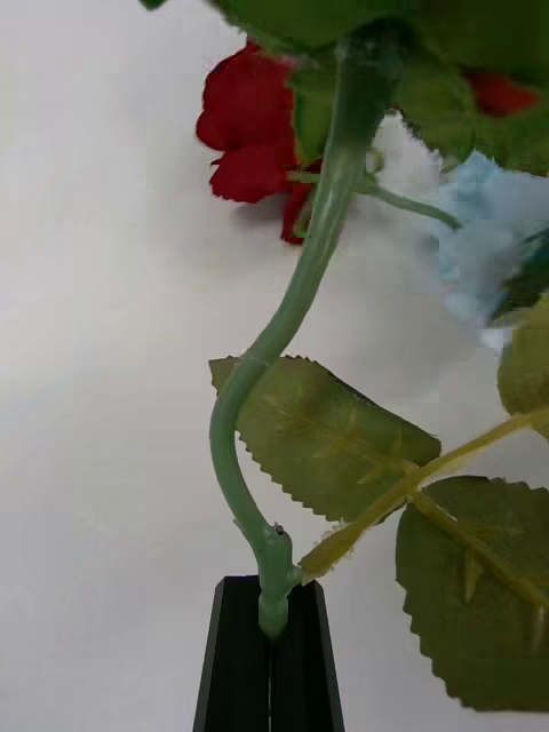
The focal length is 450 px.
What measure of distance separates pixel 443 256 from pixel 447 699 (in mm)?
254

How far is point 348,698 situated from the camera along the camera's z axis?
0.252m

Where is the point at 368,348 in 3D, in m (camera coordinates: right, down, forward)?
(0.054, -0.010, 0.251)

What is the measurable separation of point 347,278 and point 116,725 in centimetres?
28.2

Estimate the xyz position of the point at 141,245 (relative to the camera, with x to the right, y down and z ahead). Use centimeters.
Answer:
(-7.2, -6.7, 24.7)

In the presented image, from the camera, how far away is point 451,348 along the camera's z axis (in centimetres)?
25.3

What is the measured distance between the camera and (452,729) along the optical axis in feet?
0.835

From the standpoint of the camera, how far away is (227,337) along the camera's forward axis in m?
0.249

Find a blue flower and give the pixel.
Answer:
(486, 230)

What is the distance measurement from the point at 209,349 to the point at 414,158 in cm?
15.8

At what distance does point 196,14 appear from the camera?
0.811ft

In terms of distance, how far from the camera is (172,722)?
0.250 m

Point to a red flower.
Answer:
(310,253)

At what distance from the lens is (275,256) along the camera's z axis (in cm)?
24.9

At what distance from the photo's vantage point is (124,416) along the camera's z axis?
248mm

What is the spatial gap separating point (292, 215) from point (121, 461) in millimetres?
162
